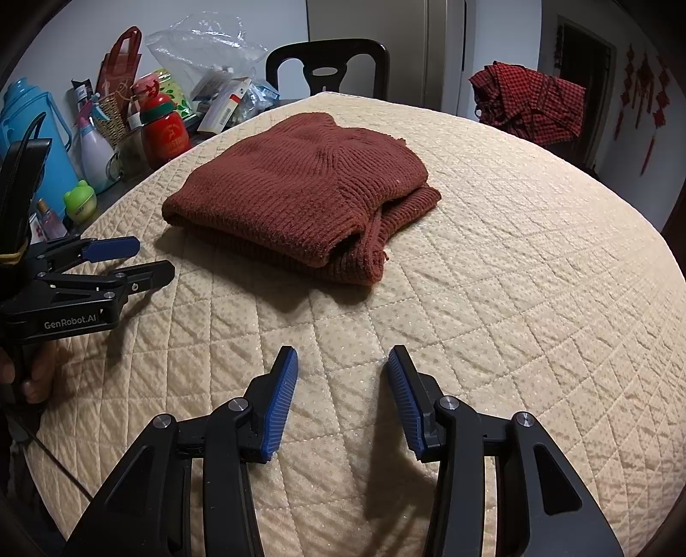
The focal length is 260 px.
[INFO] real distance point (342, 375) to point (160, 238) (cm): 20
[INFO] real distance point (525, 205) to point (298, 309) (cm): 24
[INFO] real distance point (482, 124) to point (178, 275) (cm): 56
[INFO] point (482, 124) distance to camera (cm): 40
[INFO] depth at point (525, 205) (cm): 21
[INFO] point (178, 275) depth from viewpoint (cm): 17
